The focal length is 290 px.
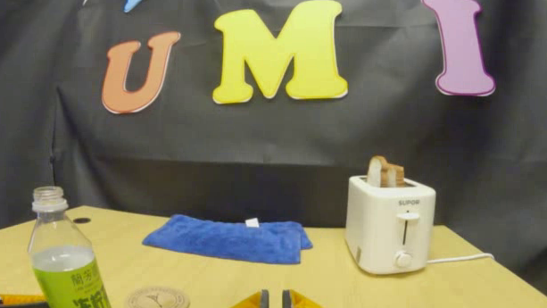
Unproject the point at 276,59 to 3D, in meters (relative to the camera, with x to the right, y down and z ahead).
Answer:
(0.008, -0.288, 0.747)

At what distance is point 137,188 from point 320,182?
1.917 ft

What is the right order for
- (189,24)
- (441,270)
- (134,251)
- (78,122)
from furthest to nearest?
(78,122) > (189,24) > (134,251) > (441,270)

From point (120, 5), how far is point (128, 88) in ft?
1.737

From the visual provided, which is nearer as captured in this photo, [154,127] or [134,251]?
[134,251]

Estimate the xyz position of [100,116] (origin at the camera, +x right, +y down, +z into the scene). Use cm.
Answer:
(-63.1, -17.6, 93.9)

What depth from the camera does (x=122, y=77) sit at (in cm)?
92.5

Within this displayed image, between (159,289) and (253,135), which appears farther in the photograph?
(253,135)

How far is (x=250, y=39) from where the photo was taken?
30.52 inches

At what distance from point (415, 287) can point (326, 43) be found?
64.8 centimetres

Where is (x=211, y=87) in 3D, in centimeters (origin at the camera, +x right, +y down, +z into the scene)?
(-17.5, -21.7, 80.6)

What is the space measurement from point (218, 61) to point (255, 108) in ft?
0.686

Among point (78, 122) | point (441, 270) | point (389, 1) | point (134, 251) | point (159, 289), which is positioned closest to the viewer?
point (159, 289)

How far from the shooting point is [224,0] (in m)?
0.820

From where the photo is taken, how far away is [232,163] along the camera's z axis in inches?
30.37

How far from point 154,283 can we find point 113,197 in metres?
0.649

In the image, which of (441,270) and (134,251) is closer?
(441,270)

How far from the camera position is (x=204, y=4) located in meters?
0.844

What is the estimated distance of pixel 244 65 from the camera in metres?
0.780

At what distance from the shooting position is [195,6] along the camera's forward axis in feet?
2.807

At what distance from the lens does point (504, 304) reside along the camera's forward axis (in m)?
0.260

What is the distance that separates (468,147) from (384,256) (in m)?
0.392

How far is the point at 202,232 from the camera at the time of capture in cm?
62.9
